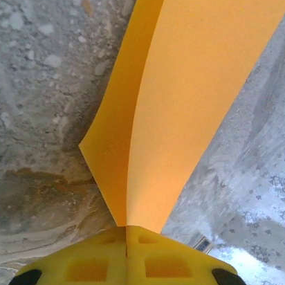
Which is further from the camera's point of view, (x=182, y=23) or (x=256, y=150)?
(x=256, y=150)

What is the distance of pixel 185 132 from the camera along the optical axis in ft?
0.439

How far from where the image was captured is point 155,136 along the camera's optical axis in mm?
111

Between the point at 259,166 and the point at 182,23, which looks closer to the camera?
the point at 182,23

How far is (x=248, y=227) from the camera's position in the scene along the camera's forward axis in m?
0.709

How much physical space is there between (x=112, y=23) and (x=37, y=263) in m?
0.062

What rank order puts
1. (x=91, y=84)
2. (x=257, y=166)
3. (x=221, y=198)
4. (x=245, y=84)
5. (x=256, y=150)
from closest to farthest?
1. (x=91, y=84)
2. (x=245, y=84)
3. (x=256, y=150)
4. (x=221, y=198)
5. (x=257, y=166)

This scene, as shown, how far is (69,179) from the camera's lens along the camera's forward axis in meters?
0.093

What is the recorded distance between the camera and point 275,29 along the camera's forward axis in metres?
0.152

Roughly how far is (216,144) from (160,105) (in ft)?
0.351

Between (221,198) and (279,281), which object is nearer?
(221,198)

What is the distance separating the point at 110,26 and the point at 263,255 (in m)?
0.753

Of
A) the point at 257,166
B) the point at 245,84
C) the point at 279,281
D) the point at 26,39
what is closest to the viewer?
the point at 26,39

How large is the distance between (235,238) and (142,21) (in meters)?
0.746

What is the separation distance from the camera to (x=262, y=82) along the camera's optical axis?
0.631ft

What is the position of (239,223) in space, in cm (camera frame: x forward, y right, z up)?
(71.9, 24.9, -20.7)

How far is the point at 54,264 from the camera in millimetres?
64

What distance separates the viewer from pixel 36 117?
6.7 cm

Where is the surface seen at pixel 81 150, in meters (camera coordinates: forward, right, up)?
(0.087, -0.020, -0.003)

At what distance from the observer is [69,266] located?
67 millimetres

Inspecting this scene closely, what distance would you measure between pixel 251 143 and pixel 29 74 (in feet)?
0.890

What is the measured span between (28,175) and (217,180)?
8.98 inches

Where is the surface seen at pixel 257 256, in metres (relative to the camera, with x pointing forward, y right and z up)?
(0.692, 0.283, -0.281)
